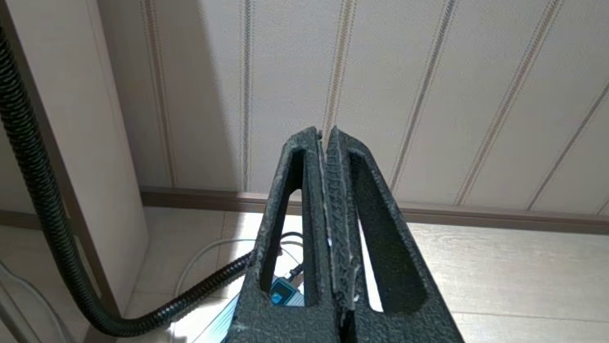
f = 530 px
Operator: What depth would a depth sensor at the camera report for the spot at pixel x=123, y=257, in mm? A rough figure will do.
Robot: Approx. 745 mm.
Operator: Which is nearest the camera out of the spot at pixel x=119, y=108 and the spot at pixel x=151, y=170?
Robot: The spot at pixel x=119, y=108.
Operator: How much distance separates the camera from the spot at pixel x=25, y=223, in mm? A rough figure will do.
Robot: Approx. 889 mm.
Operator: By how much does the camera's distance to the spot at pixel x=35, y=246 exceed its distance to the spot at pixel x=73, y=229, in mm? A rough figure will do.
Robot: Approx. 271 mm.
